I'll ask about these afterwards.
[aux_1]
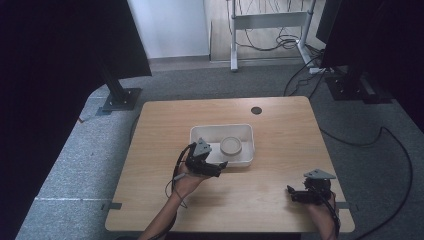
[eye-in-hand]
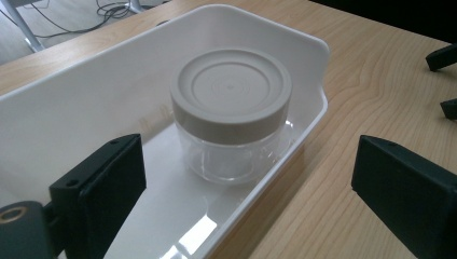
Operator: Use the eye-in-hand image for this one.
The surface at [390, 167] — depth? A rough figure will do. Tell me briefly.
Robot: I'd estimate 3 inches.
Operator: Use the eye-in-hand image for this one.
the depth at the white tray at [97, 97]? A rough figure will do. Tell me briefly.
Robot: Estimated at 7 inches.
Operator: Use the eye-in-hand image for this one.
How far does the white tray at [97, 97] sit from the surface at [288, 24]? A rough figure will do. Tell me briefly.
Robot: It comes to 13 inches.
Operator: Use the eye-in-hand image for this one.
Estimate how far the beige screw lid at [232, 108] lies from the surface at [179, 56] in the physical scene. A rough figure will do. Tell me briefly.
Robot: Straight line: 4 inches.
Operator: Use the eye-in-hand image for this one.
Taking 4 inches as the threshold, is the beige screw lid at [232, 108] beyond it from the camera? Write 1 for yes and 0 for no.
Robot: 1
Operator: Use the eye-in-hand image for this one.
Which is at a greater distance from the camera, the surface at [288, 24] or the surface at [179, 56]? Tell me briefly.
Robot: The more distant is the surface at [288, 24].
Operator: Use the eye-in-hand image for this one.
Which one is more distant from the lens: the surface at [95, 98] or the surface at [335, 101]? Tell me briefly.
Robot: The surface at [335, 101] is further away.
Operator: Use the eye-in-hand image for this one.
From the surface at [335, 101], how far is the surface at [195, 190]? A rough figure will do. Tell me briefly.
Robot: I get 7 inches.
